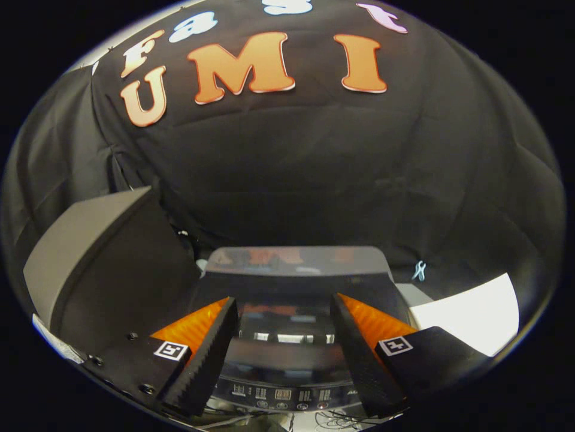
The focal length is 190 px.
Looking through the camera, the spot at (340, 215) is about 82 cm away.
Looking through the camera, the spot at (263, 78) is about 49 cm away.
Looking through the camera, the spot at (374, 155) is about 64 cm away.
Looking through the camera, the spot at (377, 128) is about 57 cm away.
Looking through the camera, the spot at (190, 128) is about 62 cm away.
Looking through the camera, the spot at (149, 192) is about 26 cm away.
